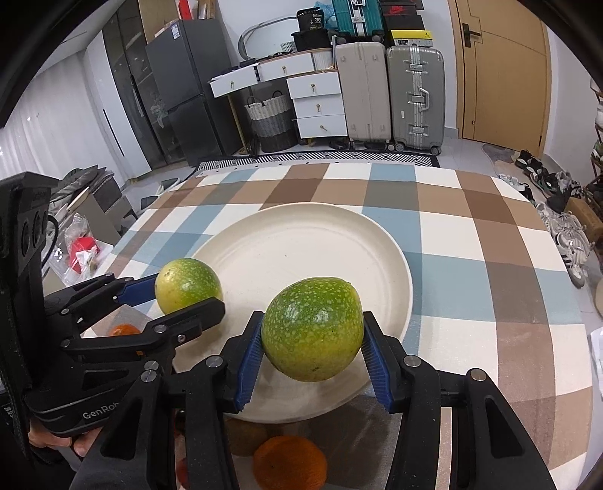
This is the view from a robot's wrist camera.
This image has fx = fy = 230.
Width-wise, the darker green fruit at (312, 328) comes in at 2 inches.
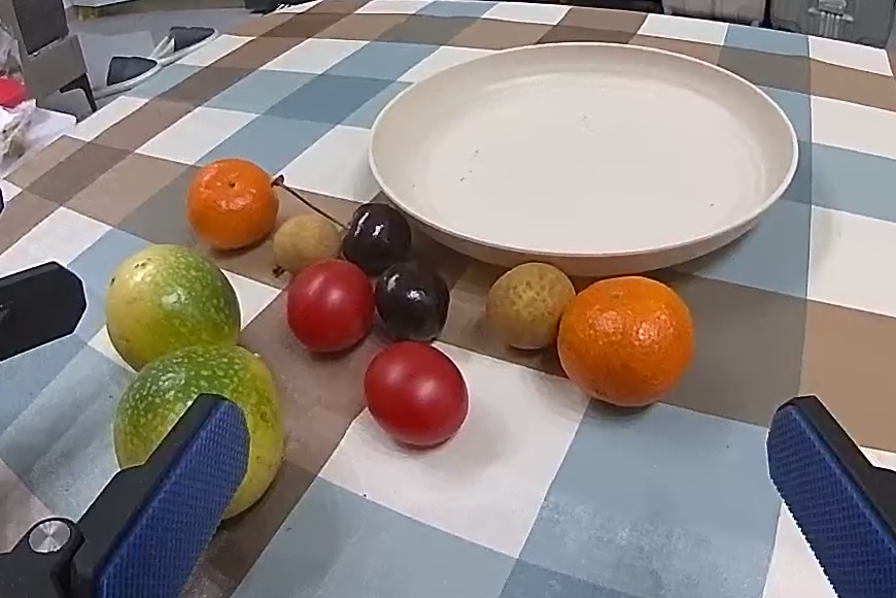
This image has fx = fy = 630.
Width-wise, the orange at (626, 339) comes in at 2 inches.
